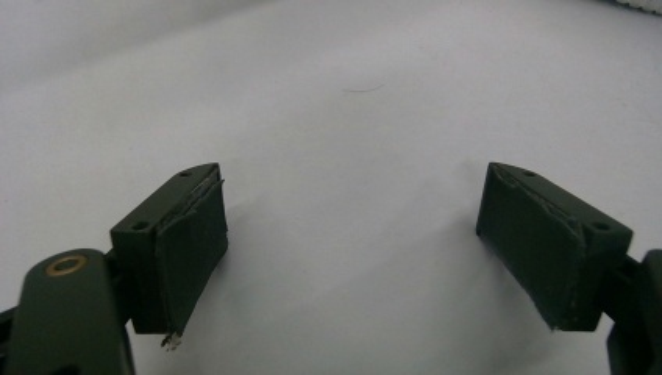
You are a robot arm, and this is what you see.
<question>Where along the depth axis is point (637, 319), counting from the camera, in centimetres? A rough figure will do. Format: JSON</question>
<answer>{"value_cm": 6}</answer>
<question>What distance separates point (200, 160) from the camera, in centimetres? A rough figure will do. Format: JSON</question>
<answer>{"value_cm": 12}</answer>
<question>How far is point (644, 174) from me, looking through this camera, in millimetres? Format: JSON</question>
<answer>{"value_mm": 115}</answer>
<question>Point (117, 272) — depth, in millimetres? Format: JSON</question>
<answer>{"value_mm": 65}</answer>
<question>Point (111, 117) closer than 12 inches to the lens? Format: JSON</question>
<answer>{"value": true}</answer>
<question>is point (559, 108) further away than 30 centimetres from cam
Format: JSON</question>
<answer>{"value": false}</answer>
